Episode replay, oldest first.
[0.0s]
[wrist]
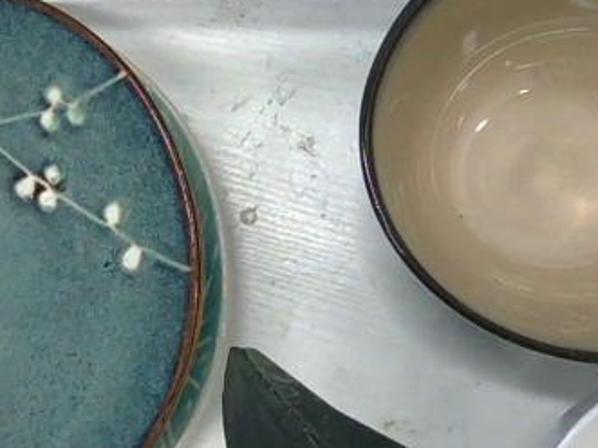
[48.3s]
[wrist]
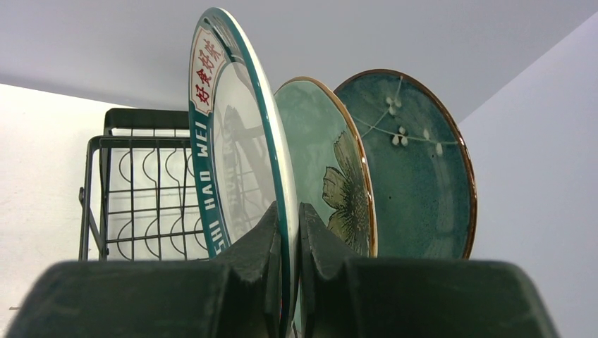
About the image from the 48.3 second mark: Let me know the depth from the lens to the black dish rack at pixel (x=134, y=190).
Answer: approximately 0.49 m
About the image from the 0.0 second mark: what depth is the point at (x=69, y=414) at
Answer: approximately 0.25 m
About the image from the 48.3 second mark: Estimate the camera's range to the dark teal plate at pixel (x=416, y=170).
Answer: approximately 0.23 m
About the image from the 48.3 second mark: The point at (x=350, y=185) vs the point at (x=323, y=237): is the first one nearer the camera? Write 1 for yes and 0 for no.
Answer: 0
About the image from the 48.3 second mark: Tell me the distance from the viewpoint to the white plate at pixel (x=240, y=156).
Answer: approximately 0.23 m
